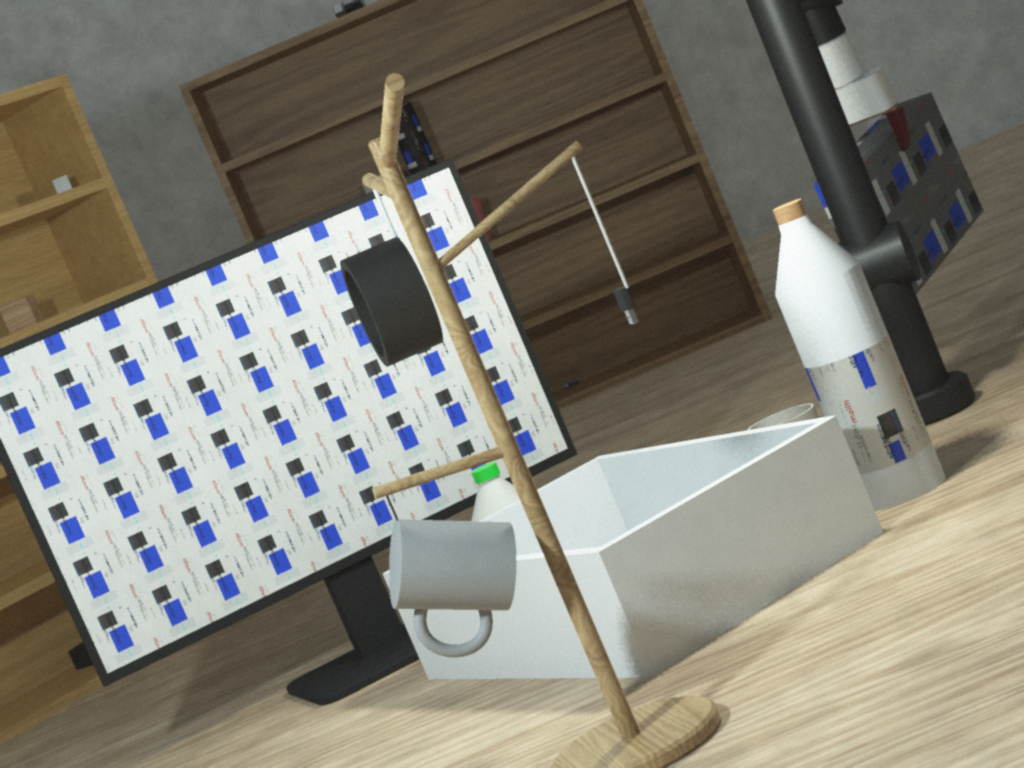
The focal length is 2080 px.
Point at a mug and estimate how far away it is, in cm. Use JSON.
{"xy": [452, 574], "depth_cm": 154.6}
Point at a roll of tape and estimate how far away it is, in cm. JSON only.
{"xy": [392, 301], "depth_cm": 161.7}
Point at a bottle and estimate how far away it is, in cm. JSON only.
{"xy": [852, 362], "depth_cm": 201.5}
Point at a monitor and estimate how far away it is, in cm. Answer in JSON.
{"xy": [259, 438], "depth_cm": 227.6}
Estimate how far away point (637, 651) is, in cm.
180.3
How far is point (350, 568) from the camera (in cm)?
231.7
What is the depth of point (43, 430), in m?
2.193
